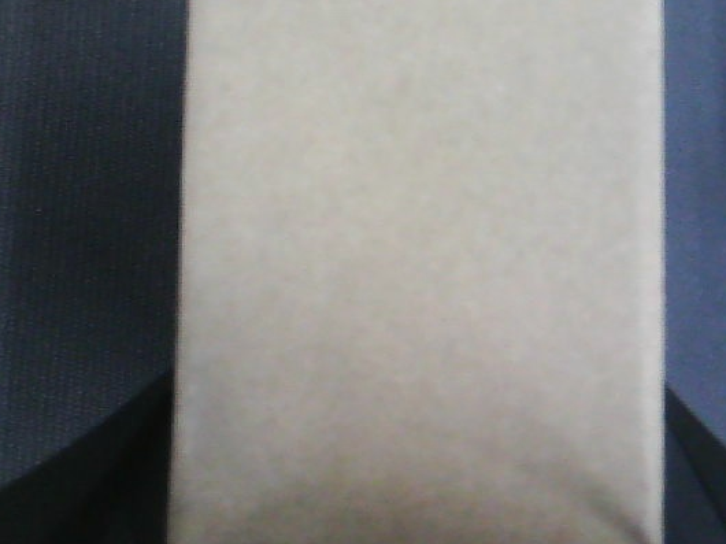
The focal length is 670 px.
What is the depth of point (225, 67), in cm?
7.8
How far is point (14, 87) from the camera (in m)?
0.18
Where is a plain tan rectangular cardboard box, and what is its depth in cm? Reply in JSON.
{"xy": [421, 343], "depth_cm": 7.5}
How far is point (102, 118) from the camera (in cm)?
18.6
